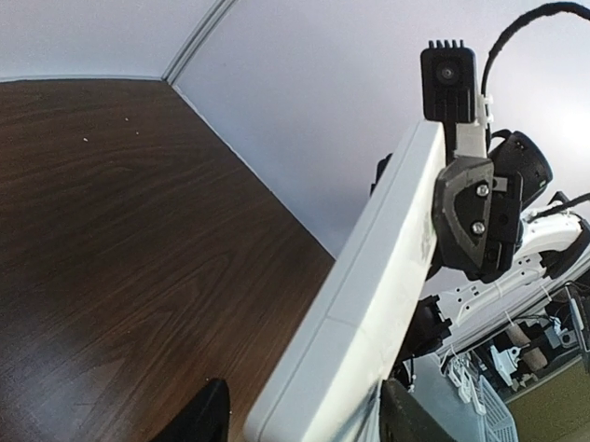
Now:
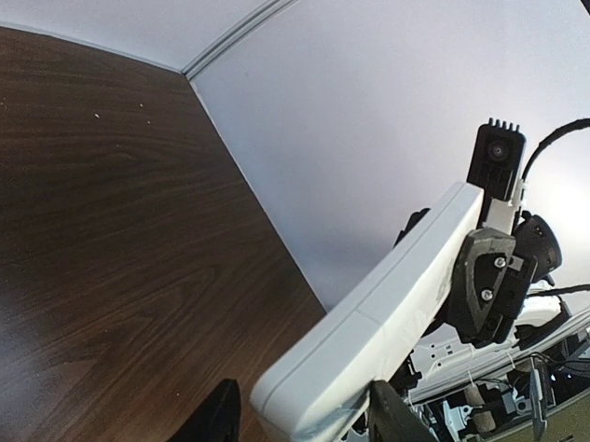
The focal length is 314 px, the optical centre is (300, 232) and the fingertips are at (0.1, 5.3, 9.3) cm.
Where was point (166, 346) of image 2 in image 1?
[190, 335]
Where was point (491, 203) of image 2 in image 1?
[457, 129]
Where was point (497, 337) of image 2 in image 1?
[501, 265]
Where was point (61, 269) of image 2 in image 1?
[77, 284]
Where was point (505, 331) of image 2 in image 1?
[508, 257]
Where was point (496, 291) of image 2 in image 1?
[487, 221]
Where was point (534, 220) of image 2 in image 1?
[514, 136]
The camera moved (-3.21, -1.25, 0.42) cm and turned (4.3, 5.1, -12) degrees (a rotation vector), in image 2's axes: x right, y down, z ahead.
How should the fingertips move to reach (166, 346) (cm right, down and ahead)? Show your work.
In image 1: (190, 335)
Lens distortion: too large to triangulate
Estimated depth: about 28.6 cm
Right of the camera: about -13.7 cm
Down from the camera: about 11.6 cm
Offset = (right, down, depth) - fingertips = (-13.7, 11.6, 28.6) - (0.1, 5.3, 9.3) = (-13.8, 6.3, 19.3) cm
Between the fingers? no
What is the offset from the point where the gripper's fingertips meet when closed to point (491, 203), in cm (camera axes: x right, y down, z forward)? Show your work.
In image 1: (457, 129)
Lens distortion: too large to triangulate
Estimated depth: about 19.0 cm
Right of the camera: about 13.3 cm
Down from the camera: about -2.0 cm
Offset = (right, down, depth) - fingertips = (13.3, -2.0, 19.0) - (0.1, 5.3, 9.3) = (13.2, -7.3, 9.7) cm
Between the fingers? no
